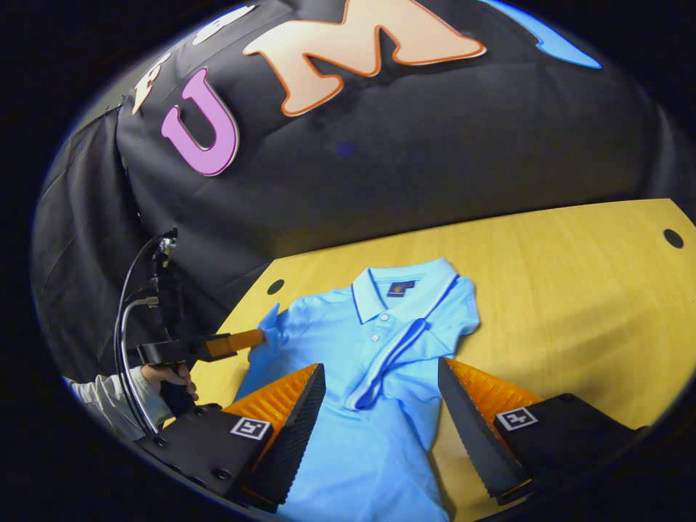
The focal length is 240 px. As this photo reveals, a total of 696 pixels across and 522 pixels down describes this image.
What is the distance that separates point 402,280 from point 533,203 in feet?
0.94

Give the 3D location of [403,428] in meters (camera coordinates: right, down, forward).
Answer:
(0.045, 0.175, 0.158)

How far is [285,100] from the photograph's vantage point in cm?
28.7

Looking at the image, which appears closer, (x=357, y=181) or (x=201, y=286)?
(x=357, y=181)

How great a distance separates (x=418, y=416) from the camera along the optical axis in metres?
0.16

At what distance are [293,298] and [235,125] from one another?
1.340 ft

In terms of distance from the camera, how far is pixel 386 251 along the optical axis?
43.4cm

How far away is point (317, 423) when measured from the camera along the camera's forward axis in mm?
207

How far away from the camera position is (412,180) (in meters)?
0.36

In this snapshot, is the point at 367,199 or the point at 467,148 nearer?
the point at 467,148

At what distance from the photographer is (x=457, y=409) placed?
8.6 centimetres

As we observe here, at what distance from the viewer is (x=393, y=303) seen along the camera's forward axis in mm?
322

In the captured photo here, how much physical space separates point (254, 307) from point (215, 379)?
21.6cm

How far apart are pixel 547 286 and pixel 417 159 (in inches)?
11.20

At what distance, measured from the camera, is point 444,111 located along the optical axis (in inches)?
9.78

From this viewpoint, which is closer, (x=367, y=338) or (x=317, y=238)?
(x=367, y=338)

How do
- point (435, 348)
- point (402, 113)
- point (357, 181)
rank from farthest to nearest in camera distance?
point (357, 181)
point (402, 113)
point (435, 348)

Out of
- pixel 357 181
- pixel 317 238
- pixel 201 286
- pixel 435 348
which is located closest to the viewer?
pixel 435 348

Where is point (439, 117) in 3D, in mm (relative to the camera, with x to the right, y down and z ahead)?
(124, -240, 259)

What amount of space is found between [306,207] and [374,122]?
24.3 cm

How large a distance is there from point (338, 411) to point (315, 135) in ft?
1.47

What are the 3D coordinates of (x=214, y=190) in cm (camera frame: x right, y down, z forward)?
(-31.8, -18.5, 45.6)

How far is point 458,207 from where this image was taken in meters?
0.37
